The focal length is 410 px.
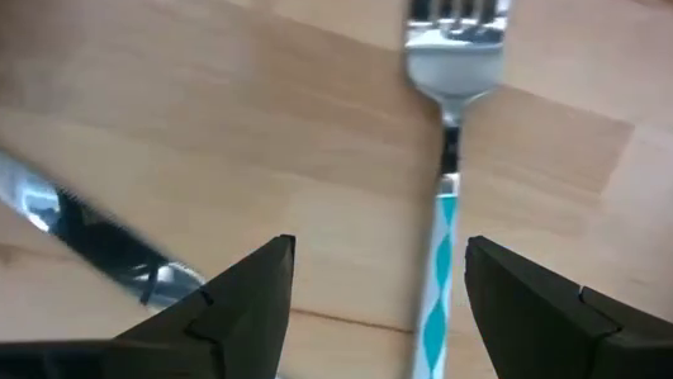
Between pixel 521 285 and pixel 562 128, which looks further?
pixel 562 128

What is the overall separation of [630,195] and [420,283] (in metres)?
0.080

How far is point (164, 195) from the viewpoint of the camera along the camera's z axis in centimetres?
13.3

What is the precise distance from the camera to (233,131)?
0.126 metres

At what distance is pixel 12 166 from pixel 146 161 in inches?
1.56

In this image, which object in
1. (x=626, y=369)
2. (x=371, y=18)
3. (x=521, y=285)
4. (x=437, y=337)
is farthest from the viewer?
(x=437, y=337)

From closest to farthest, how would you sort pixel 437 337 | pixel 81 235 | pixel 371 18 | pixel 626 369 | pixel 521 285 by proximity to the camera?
pixel 626 369
pixel 521 285
pixel 371 18
pixel 81 235
pixel 437 337

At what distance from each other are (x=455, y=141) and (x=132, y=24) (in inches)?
3.92

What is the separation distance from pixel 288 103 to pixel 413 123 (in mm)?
39

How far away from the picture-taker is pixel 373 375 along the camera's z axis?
167mm

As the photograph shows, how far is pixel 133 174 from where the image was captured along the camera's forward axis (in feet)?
0.424

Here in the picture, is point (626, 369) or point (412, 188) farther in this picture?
point (412, 188)

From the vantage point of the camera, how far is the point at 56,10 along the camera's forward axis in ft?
0.364

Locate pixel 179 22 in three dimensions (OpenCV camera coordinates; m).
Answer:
(-0.043, -0.046, 0.114)

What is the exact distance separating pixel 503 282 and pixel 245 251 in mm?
88

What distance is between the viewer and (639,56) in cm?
12.3

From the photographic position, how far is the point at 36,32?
0.113 meters

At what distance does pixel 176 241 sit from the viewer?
139 mm

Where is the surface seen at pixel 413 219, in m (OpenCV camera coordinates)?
(0.026, 0.010, 0.141)

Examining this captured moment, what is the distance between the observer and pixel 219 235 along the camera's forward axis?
0.139m

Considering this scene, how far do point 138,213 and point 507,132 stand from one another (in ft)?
0.398

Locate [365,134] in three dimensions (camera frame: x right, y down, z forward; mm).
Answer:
(9, -17, 129)

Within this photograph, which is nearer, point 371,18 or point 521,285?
point 521,285
